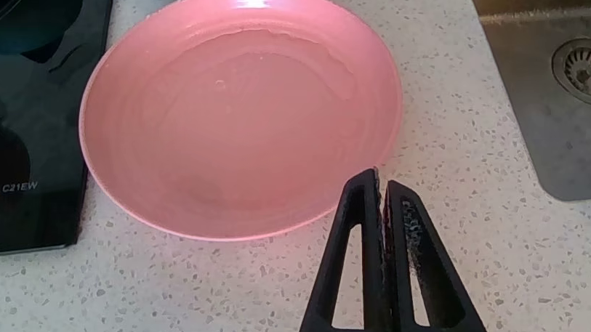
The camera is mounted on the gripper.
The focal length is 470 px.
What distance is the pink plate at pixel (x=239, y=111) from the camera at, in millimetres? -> 342 millimetres
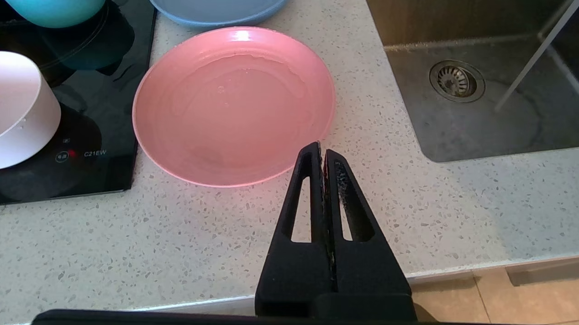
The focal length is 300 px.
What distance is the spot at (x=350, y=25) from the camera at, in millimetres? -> 393 millimetres
